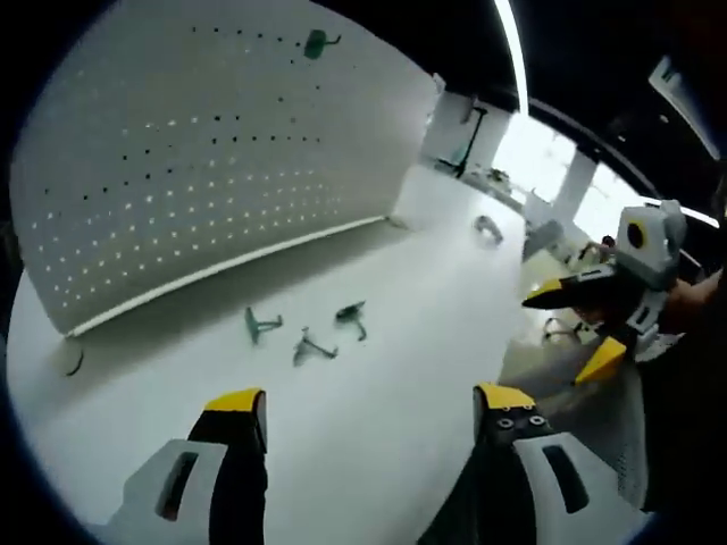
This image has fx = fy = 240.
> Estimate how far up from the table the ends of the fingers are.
11.1 centimeters
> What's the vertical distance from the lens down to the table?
22.3 centimeters
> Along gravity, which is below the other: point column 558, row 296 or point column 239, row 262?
point column 239, row 262
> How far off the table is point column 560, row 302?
14.8 centimeters
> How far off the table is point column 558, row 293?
15.3 centimeters
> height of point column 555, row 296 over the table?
14.9 centimeters
